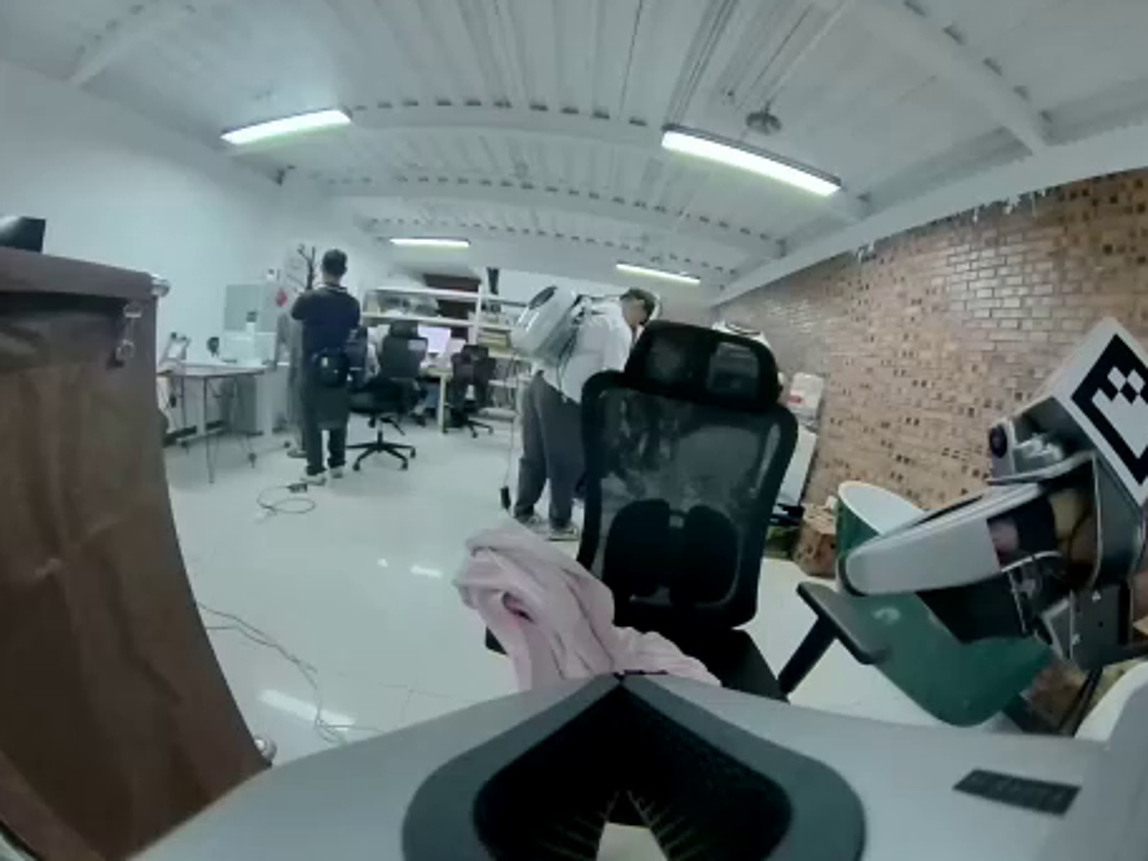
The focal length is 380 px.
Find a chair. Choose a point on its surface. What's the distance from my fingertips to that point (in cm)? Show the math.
Where the fingertips would meet: at (650, 654), depth ≈ 11.0 cm
Chair: at (691, 474), depth ≈ 84.3 cm
Ahead = object depth - fingertip depth = 84.3 - 11.0 = 73.3 cm
Right of the fingertips ≈ 14.2 cm
Down from the fingertips ≈ -6.5 cm
Total distance = √(ahead² + right² + down²) = √(73.3² + 14.2² + (-6.5)²) = 74.9 cm
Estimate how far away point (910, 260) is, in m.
2.13
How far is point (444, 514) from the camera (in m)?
2.24
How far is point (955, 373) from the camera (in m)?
1.81
